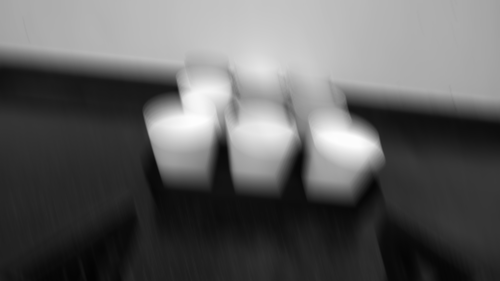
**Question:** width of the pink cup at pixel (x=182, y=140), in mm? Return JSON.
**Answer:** {"value_mm": 65}

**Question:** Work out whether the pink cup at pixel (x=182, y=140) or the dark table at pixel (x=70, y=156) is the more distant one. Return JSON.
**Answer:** {"value": "dark table"}

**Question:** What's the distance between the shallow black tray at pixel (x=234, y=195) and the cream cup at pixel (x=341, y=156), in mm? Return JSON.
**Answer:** {"value_mm": 114}

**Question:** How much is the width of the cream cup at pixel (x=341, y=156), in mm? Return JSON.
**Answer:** {"value_mm": 65}

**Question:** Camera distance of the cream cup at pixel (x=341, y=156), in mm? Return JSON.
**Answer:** {"value_mm": 240}

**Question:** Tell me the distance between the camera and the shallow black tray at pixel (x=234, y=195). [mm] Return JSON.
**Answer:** {"value_mm": 269}

